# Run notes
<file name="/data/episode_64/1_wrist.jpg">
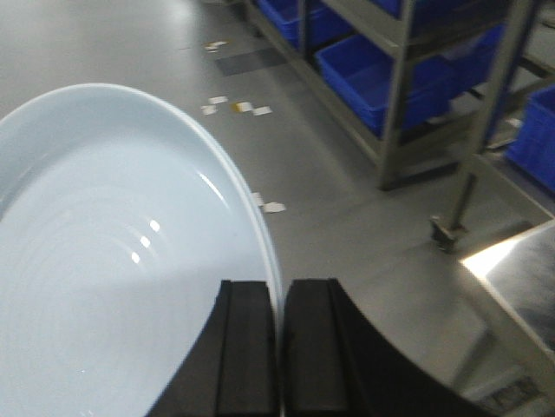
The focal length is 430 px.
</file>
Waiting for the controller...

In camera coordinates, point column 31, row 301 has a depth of 17.7 centimeters.
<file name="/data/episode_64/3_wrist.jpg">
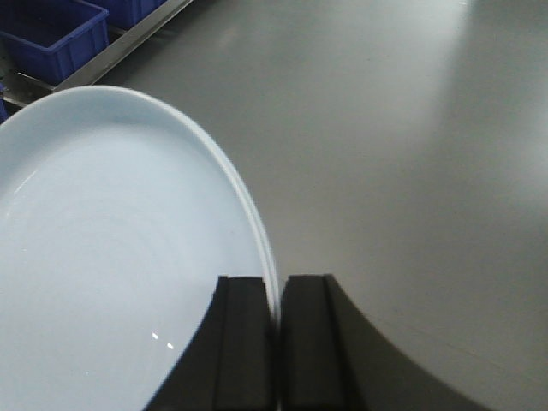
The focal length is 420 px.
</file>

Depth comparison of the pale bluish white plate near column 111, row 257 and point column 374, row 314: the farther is point column 374, row 314.
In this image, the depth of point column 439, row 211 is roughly 135.3 centimeters.
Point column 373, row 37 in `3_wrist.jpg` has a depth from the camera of 210.4 centimeters.
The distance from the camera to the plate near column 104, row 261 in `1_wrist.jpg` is 17.2 centimeters.
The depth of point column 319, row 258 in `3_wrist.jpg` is 127.0 centimeters.
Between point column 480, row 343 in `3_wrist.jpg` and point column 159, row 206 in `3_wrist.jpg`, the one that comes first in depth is point column 159, row 206 in `3_wrist.jpg`.
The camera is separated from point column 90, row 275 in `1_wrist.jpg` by 17.3 centimeters.
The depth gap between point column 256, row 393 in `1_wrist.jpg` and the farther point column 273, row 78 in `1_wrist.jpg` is 188.2 centimeters.
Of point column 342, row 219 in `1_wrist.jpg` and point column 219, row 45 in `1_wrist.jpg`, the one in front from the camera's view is point column 342, row 219 in `1_wrist.jpg`.
